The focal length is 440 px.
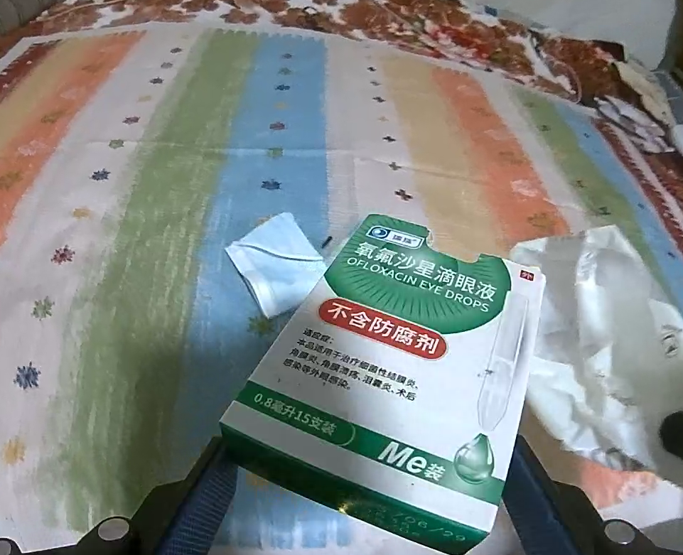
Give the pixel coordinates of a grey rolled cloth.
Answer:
(5, 5)

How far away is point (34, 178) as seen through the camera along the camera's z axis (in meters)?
0.400

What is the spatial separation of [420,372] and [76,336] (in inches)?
11.69

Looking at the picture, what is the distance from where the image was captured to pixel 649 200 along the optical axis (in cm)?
67.1

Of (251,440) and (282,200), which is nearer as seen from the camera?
(251,440)

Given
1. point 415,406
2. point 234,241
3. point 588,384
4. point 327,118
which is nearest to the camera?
point 415,406

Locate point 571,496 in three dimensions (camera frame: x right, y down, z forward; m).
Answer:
(0.050, 0.046, 0.076)

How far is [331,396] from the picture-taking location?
0.344ft

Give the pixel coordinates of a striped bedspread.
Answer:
(76, 207)

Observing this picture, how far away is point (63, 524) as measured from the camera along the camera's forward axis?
0.710ft

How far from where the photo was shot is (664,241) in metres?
0.587

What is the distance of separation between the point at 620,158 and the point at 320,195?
695 millimetres

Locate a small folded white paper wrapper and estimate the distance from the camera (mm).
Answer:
(271, 271), 357 mm

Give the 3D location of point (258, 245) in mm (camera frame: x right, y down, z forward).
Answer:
(-72, -28, 373)

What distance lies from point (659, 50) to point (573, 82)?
528mm

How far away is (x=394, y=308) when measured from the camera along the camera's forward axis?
0.414 feet

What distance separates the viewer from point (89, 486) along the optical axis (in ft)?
0.767

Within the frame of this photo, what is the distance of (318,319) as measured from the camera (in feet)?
0.403

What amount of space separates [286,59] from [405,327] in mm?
677

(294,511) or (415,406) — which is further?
(294,511)
